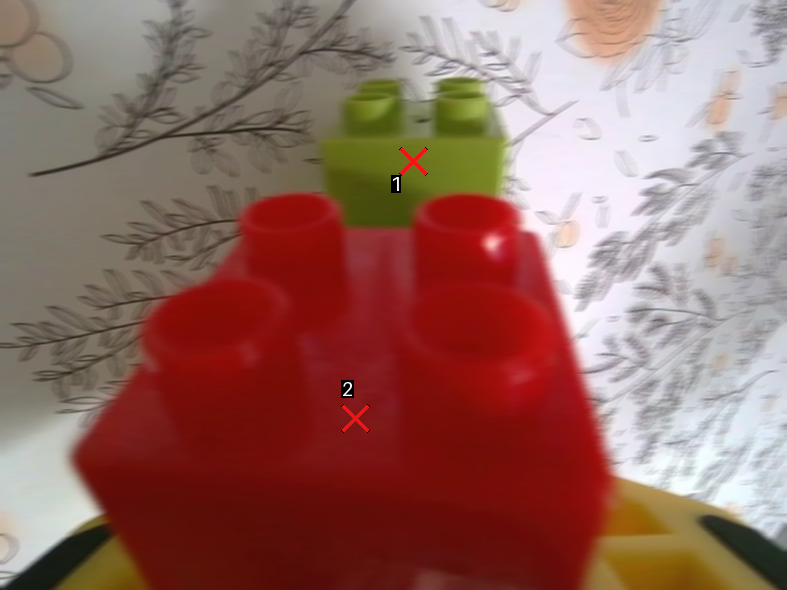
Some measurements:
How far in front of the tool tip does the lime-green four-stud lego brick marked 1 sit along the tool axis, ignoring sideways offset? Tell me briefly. 2.0 centimeters more.
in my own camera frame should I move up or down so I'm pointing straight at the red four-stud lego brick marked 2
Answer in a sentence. It has to go up to point at the red four-stud lego brick marked 2.
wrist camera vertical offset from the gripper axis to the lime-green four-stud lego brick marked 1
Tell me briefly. Approximately 5.6 centimeters up.
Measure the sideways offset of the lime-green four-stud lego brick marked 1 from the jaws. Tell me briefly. Around 0.1 centimeters right.
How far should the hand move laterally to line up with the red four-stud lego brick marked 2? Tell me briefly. Best guess: 0.6 centimeters left.
